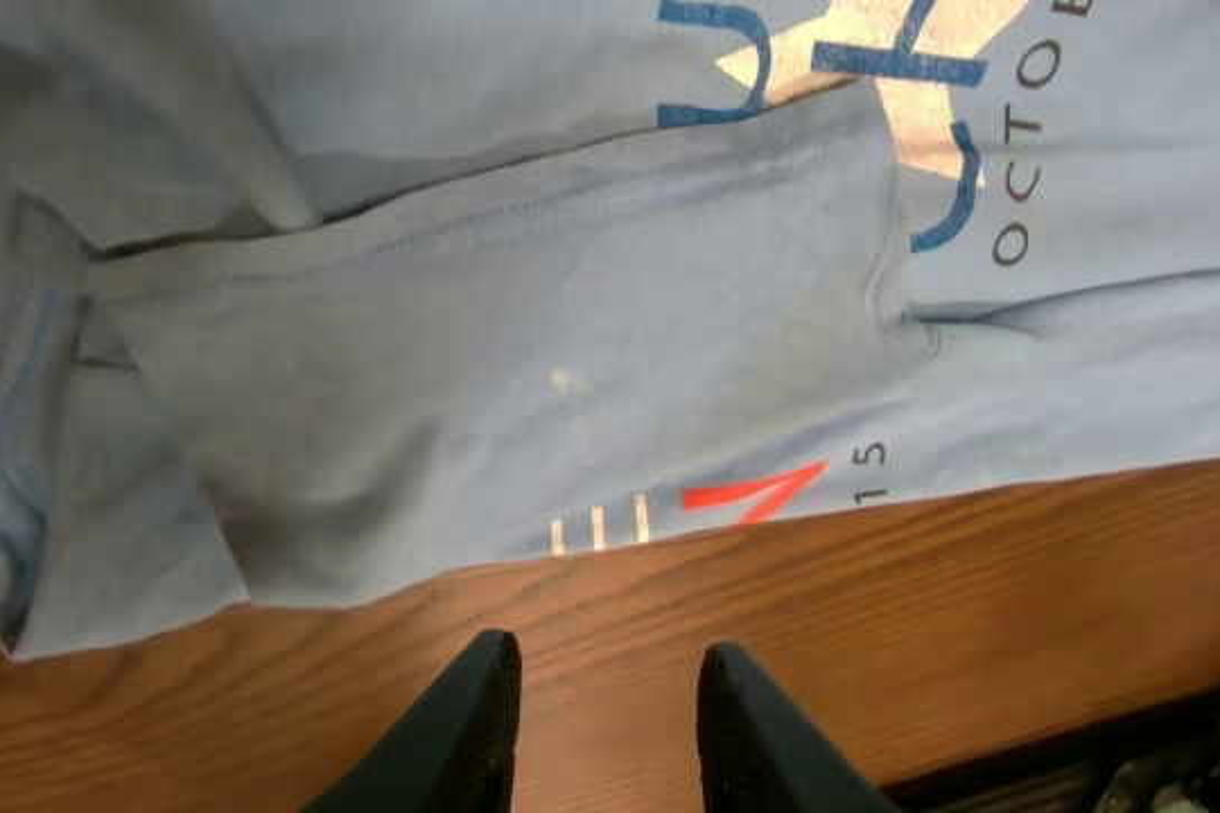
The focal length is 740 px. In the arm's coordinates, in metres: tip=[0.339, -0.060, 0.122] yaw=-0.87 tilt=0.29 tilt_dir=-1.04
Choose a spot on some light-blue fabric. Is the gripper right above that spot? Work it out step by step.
Light-blue fabric: at (389, 317)
Where the gripper would land: (481, 307)
Gap right in the image ~ -0.025 m
Gap up in the image ~ 0.000 m
Image right, in the arm's axes = (cos(yaw), sin(yaw)) = (cos(-0.87), sin(-0.87)) = (0.645, -0.764)
Image up, in the arm's axes = (-sin(yaw), cos(yaw)) = (0.764, 0.645)
Move = gap right * image right + gap up * image up = -0.025 * (0.645, -0.764) + 0.000 * (0.764, 0.645) = (-0.016, 0.019) m
New position = tip + move = (0.339, -0.060) + (-0.016, 0.019) = (0.323, -0.041) m
Distance to move = sqrt((-0.016)**2 + 0.019**2) = 0.025 m
Lined up (within 0.02 m)? 0.025 >= 0.02, so no
